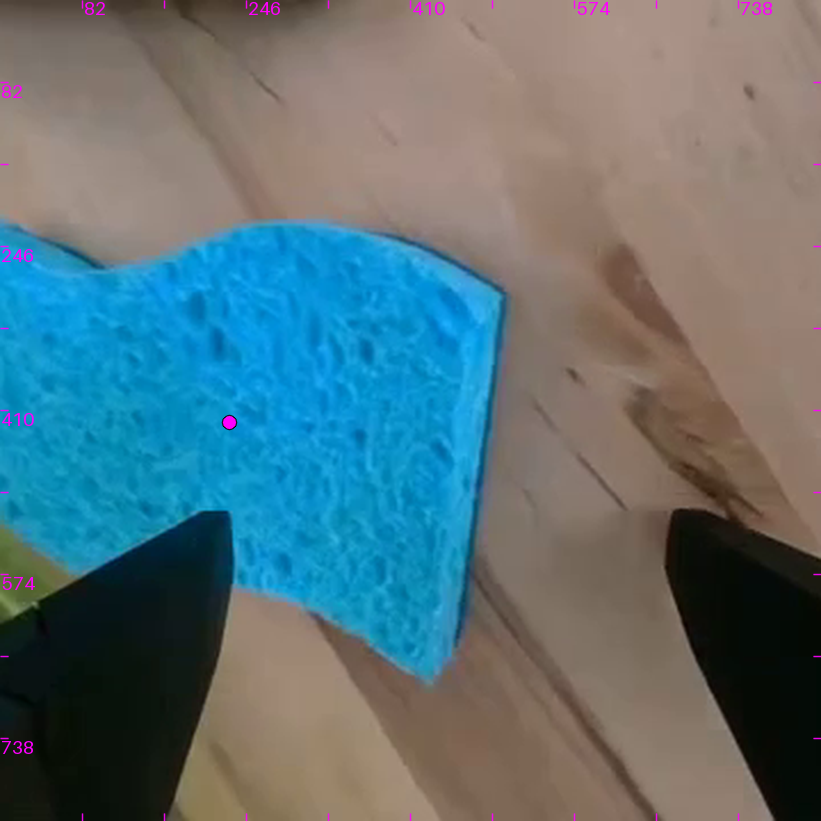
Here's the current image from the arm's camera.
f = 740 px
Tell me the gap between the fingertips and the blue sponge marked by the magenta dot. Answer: 4.3 centimeters
